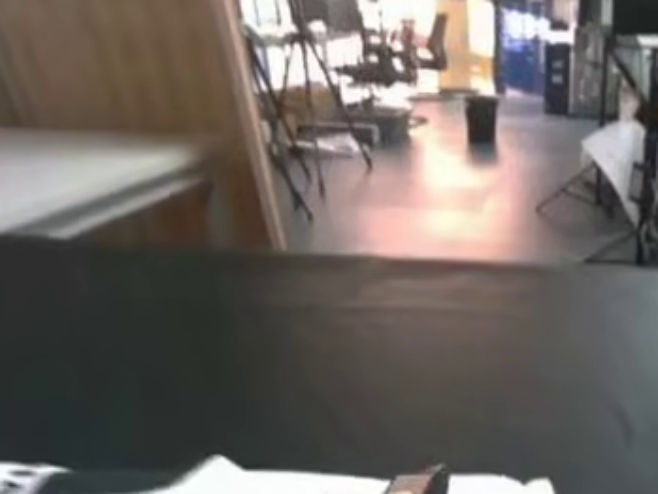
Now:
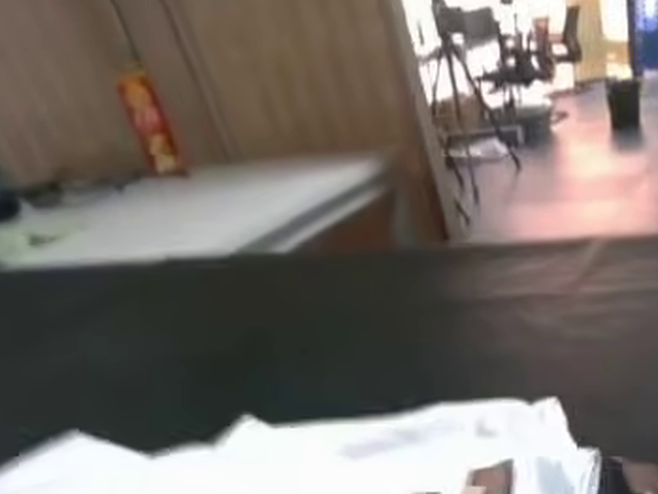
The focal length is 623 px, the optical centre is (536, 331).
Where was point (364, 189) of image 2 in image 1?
[176, 177]
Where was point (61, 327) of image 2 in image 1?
out of view
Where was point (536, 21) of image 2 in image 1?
[402, 22]
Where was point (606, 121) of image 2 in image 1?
[463, 133]
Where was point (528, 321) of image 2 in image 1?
[281, 326]
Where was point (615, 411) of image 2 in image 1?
[326, 406]
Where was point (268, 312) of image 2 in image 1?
[28, 297]
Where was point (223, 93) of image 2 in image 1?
[17, 48]
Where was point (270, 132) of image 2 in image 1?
[75, 101]
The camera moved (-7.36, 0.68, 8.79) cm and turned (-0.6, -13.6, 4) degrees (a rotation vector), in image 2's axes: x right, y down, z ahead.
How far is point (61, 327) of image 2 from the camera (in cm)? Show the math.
Same point in image 1: out of view, so can't triangulate
Estimated depth ≈ 58.0 cm
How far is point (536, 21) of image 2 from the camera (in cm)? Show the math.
Same point in image 1: (402, 22)
Lens distortion: small
Corrected for the turn = (402, 22) rotated by (0.6, 13.6, -4) degrees = (531, 27)
Shift in y = 27 - 21 = 6 px, too small to triangulate
Estimated depth ≈ 542.6 cm
